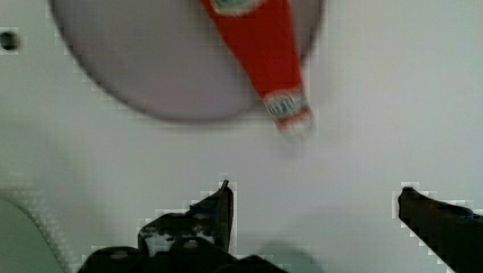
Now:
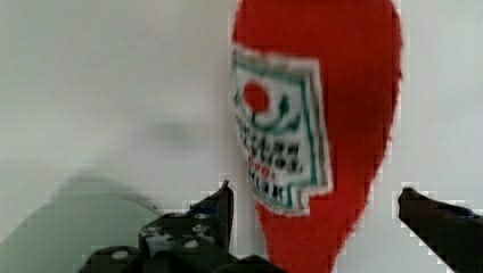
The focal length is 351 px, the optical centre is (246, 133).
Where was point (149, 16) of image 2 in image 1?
out of view
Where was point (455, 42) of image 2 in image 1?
out of view
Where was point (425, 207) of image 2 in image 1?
on the gripper
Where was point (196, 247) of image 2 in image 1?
on the gripper
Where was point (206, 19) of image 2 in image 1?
out of view
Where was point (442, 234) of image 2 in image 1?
on the gripper
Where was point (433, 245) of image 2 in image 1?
on the gripper
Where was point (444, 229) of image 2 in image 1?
on the gripper
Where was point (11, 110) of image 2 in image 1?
out of view
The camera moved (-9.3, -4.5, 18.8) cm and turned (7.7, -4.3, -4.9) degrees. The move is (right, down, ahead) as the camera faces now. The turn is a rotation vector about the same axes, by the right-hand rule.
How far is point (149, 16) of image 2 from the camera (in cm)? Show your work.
Match in image 1: out of view, so can't triangulate
Estimated depth: about 20.6 cm
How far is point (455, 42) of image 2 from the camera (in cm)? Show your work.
Match in image 1: out of view, so can't triangulate
Estimated depth: about 20.4 cm
